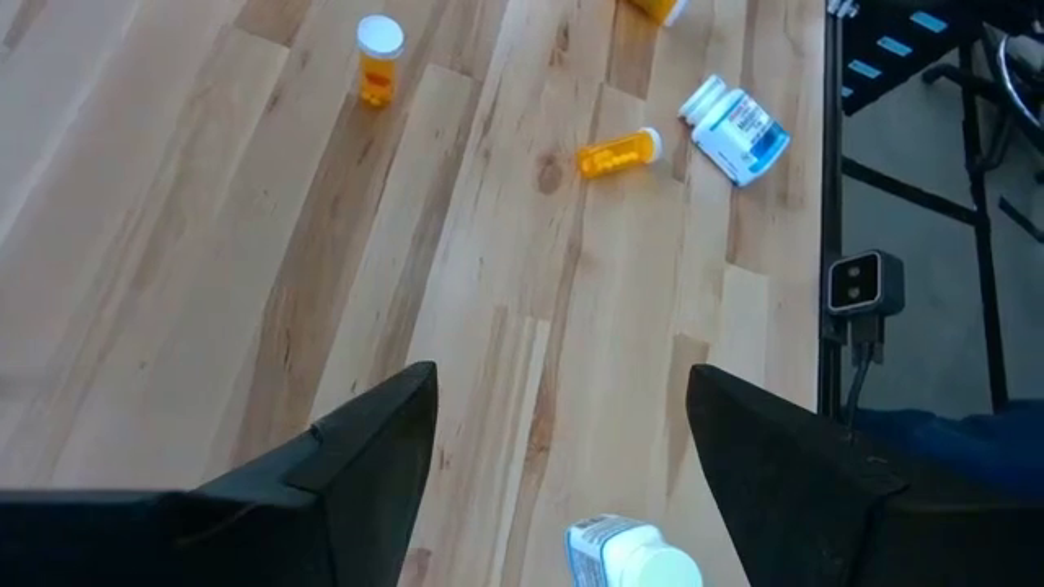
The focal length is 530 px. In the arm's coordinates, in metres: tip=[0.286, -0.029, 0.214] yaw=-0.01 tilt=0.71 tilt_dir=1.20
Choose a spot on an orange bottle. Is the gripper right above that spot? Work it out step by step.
Orange bottle: pixel (628, 152)
Going straight down, the gripper lands at: (432, 437)
Gap right in the image: about 0.134 m
Gap up in the image: about 0.210 m
Image right, in the arm's axes = (cos(yaw), sin(yaw)) = (cos(-0.01), sin(-0.01)) = (1.000, -0.010)
Image up, in the arm's axes = (-sin(yaw), cos(yaw)) = (0.010, 1.000)
Move = gap right * image right + gap up * image up = 0.134 * (1.000, -0.010) + 0.210 * (0.010, 1.000) = (0.136, 0.209) m
New position = tip + move = (0.286, -0.029) + (0.136, 0.209) = (0.422, 0.180) m
Length of the move = sqrt(0.136^2 + 0.209^2) = 0.249 m
Lined up (within 0.02 m)? 0.249 >= 0.02, so no
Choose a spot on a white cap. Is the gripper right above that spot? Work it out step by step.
White cap: pixel (379, 35)
Going straight down, the gripper lands at: (432, 437)
Gap right in the image: about -0.053 m
Gap up in the image: about 0.227 m
Image right, in the arm's axes = (cos(yaw), sin(yaw)) = (cos(-0.01), sin(-0.01)) = (1.000, -0.010)
Image up, in the arm's axes = (-sin(yaw), cos(yaw)) = (0.010, 1.000)
Move = gap right * image right + gap up * image up = -0.053 * (1.000, -0.010) + 0.227 * (0.010, 1.000) = (-0.051, 0.228) m
New position = tip + move = (0.286, -0.029) + (-0.051, 0.228) = (0.235, 0.199) m
Length of the move = sqrt((-0.051)^2 + 0.228^2) = 0.234 m
Lined up (within 0.02 m)? 0.234 >= 0.02, so no
